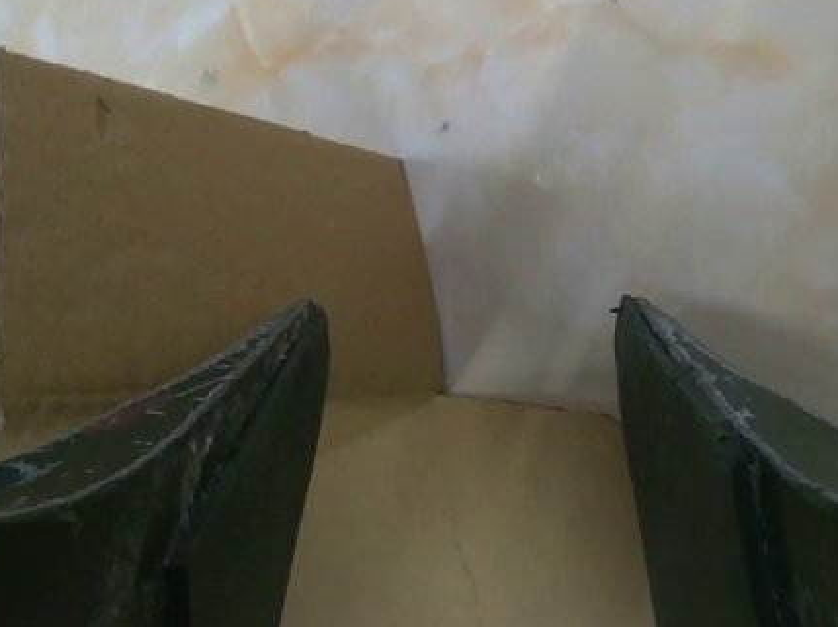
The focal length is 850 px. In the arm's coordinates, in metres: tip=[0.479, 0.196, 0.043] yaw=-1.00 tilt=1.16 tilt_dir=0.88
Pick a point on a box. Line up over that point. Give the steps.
Box: at (84, 223)
Spot straight below the gripper: (535, 323)
Gap right in the image ≈ -0.030 m
Gap up in the image ≈ 0.012 m
Image right, in the arm's axes = (cos(yaw), sin(yaw)) = (cos(-1.00), sin(-1.00)) = (0.540, -0.841)
Image up, in the arm's axes = (-sin(yaw), cos(yaw)) = (0.841, 0.540)
Move = gap right · image right + gap up · image up = -0.030 · (0.540, -0.841) + 0.012 · (0.841, 0.540) = (-0.006, 0.032) m
New position = tip + move = (0.479, 0.196) + (-0.006, 0.032) = (0.473, 0.228) m
Distance to move = √((-0.006)² + 0.032²) = 0.033 m
Already lined up (within 0.02 m)? 0.033 ≥ 0.02, so no
